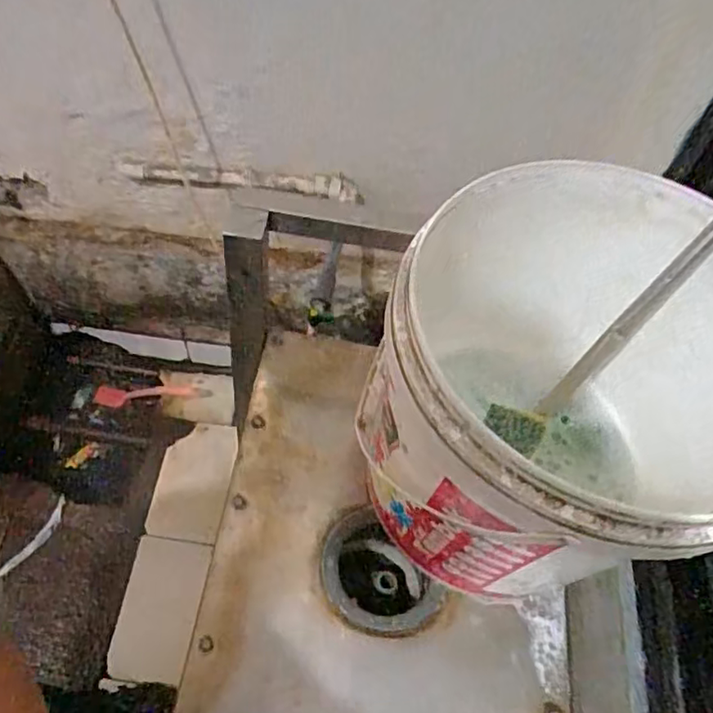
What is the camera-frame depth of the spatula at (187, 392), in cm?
161.1
